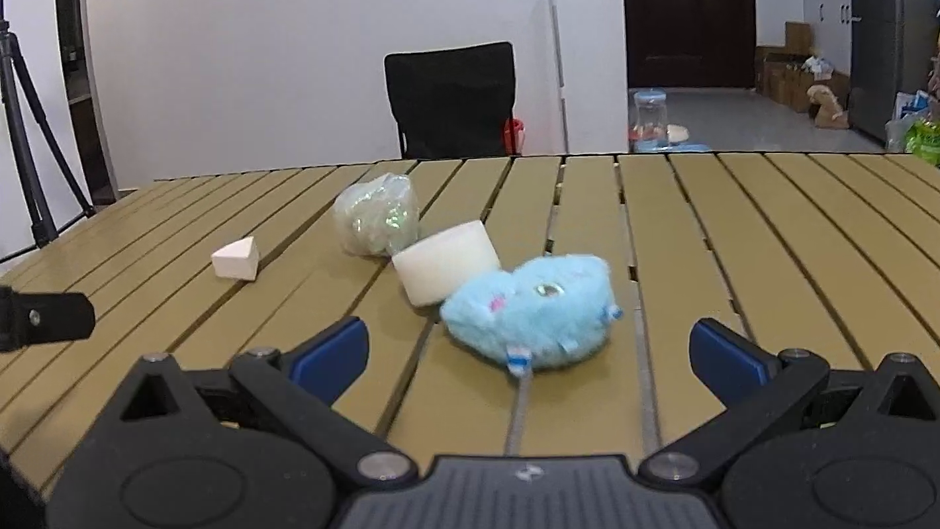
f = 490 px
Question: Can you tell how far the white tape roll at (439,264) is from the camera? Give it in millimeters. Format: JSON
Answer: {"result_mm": 272}

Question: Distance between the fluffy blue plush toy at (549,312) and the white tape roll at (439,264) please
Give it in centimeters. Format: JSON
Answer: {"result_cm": 8.1}

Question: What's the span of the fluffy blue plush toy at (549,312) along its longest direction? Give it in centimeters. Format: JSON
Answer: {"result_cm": 8.0}

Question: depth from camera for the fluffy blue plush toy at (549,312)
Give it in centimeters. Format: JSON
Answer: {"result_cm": 22.1}

